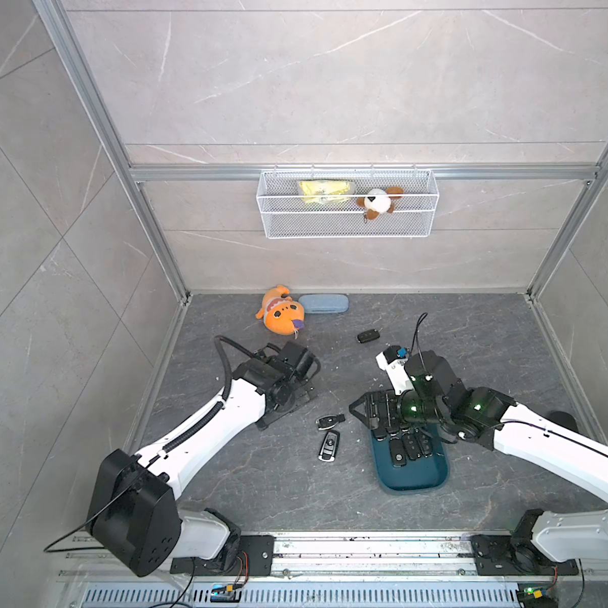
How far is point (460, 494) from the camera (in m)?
0.831
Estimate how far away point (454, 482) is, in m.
0.850
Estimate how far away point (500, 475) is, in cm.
85.7
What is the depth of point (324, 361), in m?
1.060
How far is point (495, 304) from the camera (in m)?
1.204
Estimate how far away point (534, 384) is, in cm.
101.7
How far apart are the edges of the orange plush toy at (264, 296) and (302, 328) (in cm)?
16.3
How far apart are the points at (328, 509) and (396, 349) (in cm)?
40.0
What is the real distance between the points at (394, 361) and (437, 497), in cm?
36.7
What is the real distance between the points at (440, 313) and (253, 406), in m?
0.792
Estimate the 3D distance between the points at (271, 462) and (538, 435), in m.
0.601
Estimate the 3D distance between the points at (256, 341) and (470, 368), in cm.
63.2
